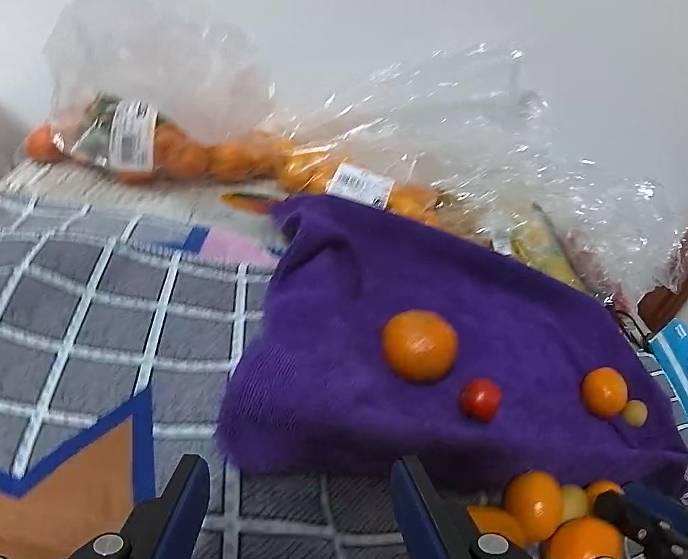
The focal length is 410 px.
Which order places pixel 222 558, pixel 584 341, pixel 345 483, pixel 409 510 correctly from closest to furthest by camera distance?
pixel 409 510 → pixel 222 558 → pixel 345 483 → pixel 584 341

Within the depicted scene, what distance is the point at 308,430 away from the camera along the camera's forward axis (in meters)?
0.14

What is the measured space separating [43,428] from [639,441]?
16.23 inches

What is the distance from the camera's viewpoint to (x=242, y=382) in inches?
5.57

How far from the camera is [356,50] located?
1.302ft

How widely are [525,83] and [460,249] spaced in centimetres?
26.7

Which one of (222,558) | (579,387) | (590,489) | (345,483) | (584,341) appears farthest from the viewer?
(584,341)

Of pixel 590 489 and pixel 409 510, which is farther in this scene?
pixel 590 489

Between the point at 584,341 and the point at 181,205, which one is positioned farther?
the point at 584,341

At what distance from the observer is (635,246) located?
40.6cm

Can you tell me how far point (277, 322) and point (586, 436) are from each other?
9.42 inches

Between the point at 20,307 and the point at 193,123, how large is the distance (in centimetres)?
16.3

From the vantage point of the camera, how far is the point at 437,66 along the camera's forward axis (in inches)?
14.13

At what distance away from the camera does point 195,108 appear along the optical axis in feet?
0.81

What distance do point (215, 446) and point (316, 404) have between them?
0.05 metres

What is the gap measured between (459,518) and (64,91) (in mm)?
312

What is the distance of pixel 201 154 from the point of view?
33.9cm

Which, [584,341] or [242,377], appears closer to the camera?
[242,377]

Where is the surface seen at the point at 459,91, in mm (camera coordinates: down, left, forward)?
(-196, -120, 383)

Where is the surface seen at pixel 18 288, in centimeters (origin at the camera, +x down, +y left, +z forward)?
(-0.4, 16.6, 16.6)

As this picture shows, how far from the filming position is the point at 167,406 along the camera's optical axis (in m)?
0.16

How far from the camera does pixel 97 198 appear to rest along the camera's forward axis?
0.27 m

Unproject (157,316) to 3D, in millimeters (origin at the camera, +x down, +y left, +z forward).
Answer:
(17, 96, 199)
